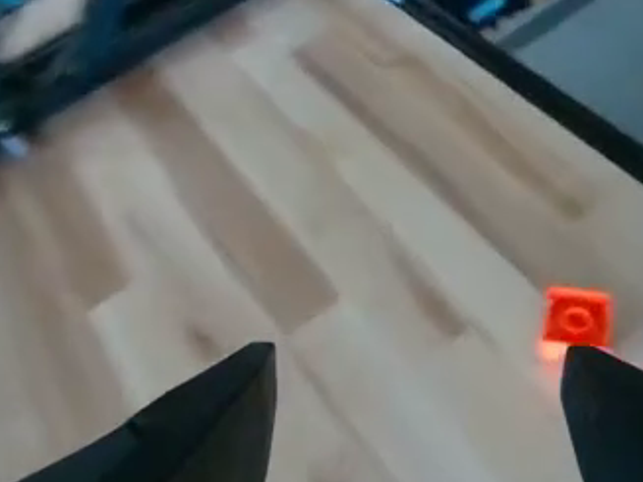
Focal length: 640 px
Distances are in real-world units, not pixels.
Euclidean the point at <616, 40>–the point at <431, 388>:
59.5 inches.
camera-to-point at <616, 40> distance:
60.8 inches.
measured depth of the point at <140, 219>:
17.7 inches.
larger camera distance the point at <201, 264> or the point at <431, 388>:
The point at <201, 264>.
